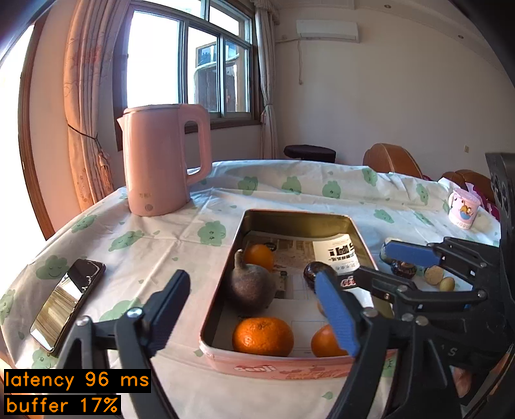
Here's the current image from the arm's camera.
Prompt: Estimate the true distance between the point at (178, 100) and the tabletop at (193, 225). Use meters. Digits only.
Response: 1.333

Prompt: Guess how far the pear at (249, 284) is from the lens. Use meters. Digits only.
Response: 0.154

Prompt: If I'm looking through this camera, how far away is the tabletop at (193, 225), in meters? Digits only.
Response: 0.316

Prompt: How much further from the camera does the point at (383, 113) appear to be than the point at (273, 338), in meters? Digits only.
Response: 1.626

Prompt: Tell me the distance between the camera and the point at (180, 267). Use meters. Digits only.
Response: 0.231

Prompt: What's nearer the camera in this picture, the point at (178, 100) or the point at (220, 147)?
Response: point at (178, 100)

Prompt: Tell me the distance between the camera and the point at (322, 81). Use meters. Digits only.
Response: 1.889

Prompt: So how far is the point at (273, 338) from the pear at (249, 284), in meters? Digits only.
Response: 0.051

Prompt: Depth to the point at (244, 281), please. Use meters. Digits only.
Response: 0.157

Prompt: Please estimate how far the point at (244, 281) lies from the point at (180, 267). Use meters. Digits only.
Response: 0.112

